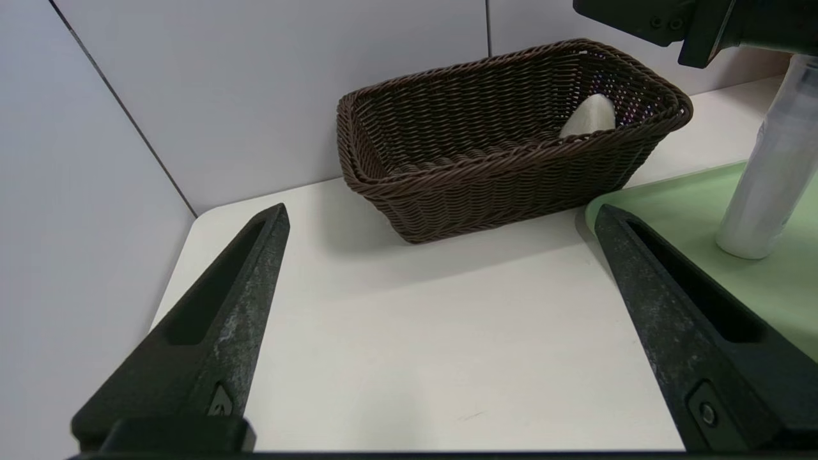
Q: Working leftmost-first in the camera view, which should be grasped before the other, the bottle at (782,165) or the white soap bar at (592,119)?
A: the white soap bar
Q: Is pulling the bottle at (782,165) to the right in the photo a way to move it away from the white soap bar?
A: yes
